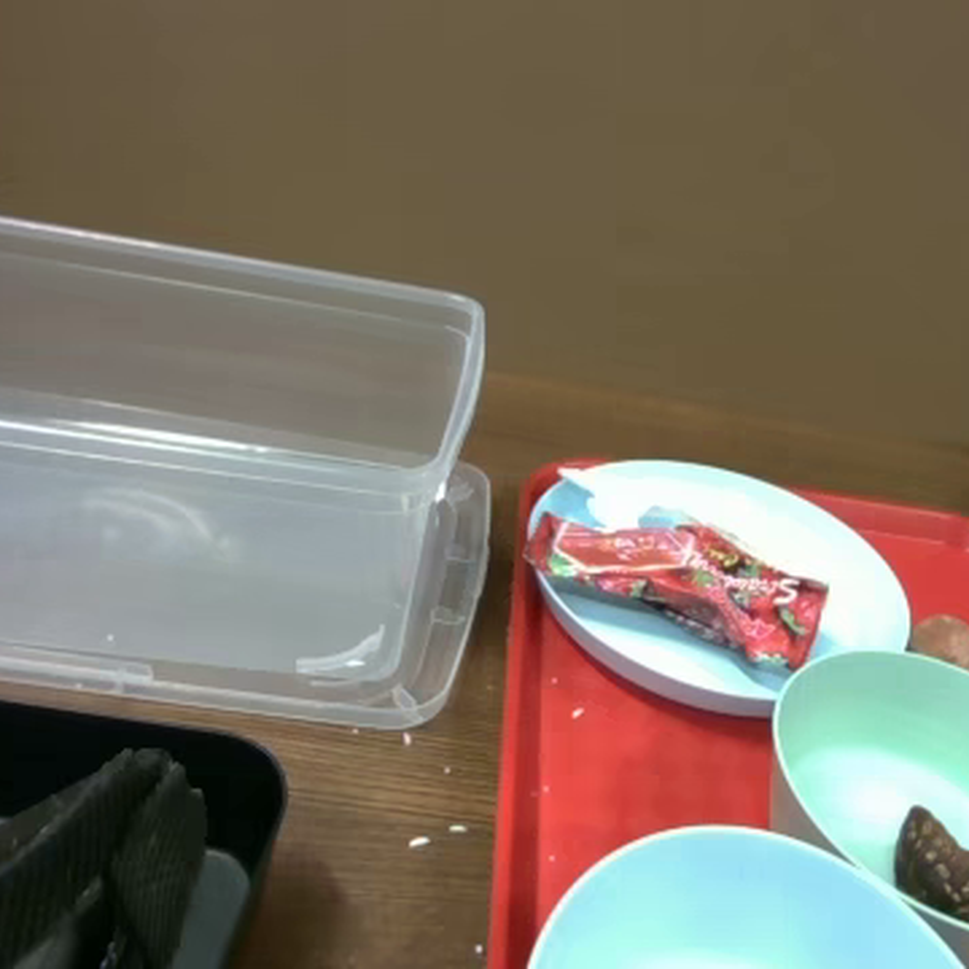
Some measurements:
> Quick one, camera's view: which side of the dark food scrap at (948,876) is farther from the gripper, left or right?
right
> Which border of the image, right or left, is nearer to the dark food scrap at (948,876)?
right
